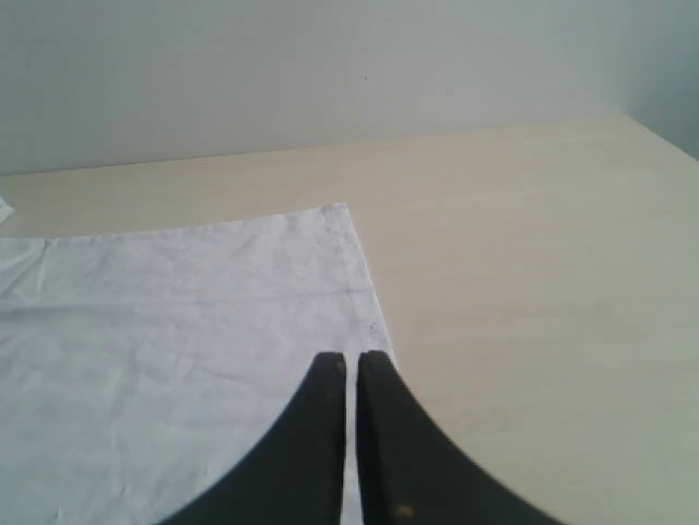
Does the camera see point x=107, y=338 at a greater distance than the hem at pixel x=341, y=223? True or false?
False.
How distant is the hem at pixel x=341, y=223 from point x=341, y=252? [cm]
Around 5 centimetres.
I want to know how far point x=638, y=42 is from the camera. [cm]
Around 62 centimetres.
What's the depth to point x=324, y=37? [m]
Around 0.57 metres.
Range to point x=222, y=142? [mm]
Around 631 millimetres.
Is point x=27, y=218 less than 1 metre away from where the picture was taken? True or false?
True.
